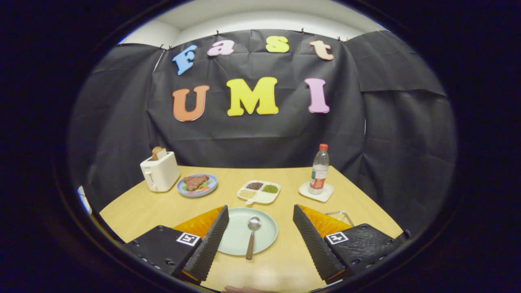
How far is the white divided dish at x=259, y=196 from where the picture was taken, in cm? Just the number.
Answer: 47
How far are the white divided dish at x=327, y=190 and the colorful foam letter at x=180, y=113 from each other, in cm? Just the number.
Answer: 110
